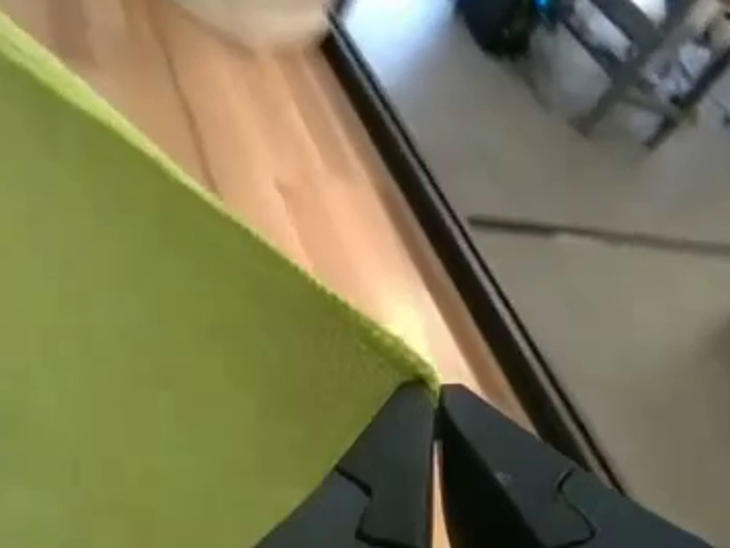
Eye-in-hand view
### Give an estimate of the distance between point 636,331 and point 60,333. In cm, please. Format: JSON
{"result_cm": 236.4}

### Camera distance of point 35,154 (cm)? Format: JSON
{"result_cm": 16.6}

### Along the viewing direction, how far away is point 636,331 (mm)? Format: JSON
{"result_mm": 2292}

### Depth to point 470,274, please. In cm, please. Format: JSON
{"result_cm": 40.2}

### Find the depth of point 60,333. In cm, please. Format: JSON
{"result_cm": 17.1}

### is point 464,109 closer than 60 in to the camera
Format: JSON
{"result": false}

